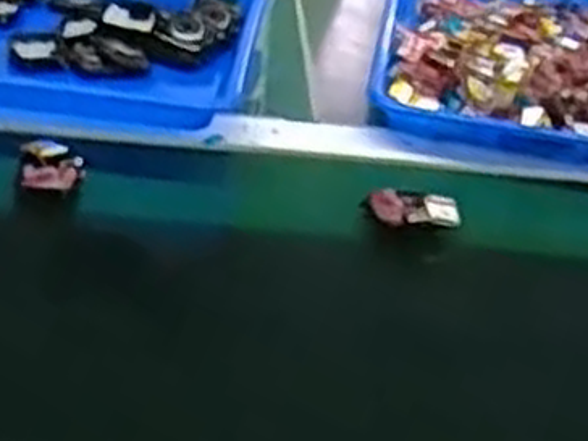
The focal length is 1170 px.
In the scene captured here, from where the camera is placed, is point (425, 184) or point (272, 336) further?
point (425, 184)

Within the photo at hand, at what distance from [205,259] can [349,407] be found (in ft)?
0.418

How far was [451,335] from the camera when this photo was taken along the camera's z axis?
2.384 feet

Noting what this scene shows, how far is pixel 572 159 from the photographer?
78.4cm

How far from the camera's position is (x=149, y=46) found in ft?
2.656

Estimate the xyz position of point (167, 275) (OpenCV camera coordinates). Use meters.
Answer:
(-0.076, 0.033, 0.699)

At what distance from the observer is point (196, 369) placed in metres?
0.699

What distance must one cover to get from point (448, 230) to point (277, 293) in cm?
11.0

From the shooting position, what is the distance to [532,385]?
2.460ft

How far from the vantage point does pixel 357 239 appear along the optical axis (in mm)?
707

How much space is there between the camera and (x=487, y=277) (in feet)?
2.369

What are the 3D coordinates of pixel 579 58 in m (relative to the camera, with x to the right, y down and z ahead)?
(0.212, -0.120, 0.885)

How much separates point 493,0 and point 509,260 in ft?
1.153

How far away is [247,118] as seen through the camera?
30.81 inches

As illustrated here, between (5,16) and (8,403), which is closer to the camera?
(8,403)

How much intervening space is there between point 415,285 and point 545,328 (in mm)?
90

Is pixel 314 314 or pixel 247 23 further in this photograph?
pixel 247 23

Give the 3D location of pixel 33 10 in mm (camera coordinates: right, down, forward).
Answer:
(-193, -156, 856)

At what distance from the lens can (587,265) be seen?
2.400 feet

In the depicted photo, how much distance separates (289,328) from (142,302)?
0.089m

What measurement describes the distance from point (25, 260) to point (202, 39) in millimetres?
225
